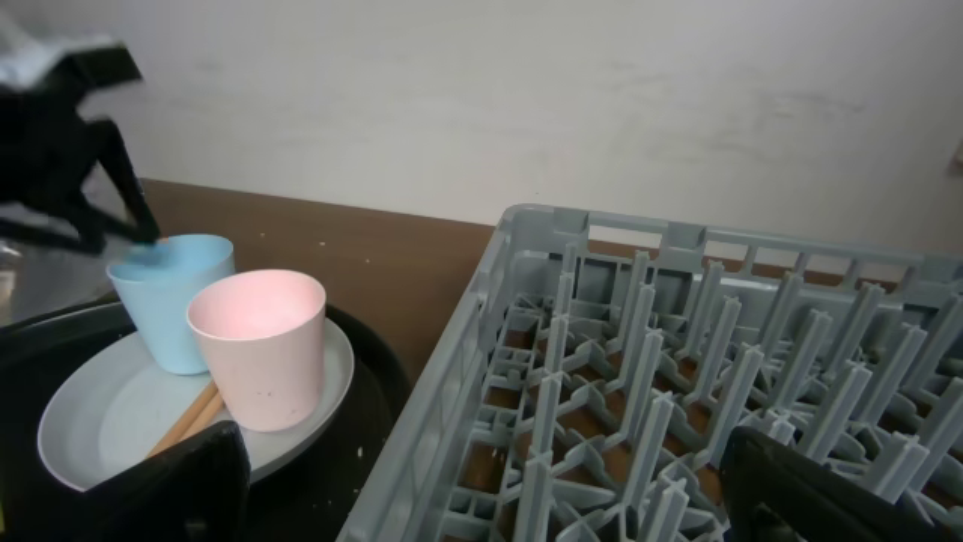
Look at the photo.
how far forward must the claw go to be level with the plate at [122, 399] 19.3 centimeters
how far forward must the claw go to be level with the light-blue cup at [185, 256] 26.3 centimeters
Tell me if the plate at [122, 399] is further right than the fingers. no
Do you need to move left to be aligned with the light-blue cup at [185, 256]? yes
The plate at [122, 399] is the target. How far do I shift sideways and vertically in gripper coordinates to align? left 24.6 centimeters / down 15.0 centimeters
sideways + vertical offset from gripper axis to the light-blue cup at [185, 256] left 22.1 centimeters / down 7.2 centimeters
